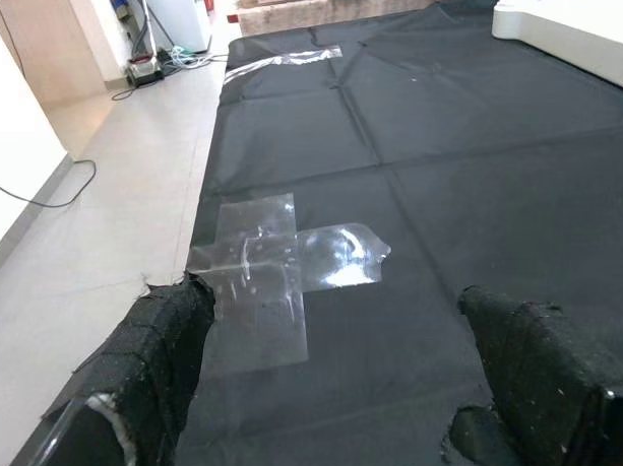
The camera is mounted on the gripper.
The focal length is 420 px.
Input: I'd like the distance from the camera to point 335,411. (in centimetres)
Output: It's about 19.3 centimetres away.
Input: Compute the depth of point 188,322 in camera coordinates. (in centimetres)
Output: About 8.7 centimetres from the camera.
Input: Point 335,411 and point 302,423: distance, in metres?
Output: My estimate is 0.017 metres.
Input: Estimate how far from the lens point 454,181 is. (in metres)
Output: Close to 0.317 metres.
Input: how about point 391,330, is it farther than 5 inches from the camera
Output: yes
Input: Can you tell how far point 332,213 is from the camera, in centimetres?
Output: About 31.5 centimetres from the camera.
